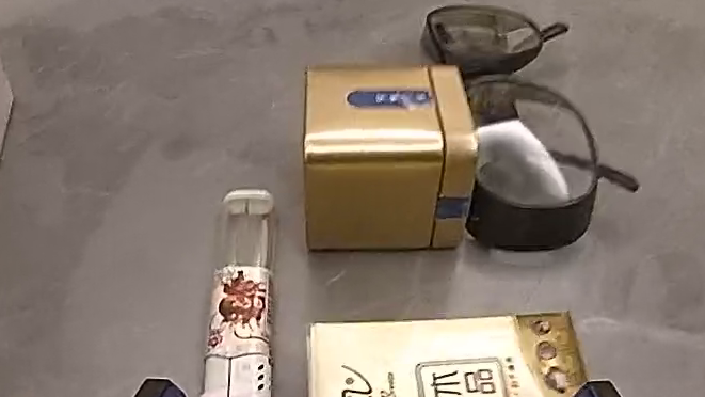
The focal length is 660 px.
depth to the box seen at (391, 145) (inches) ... 7
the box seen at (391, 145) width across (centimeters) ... 5
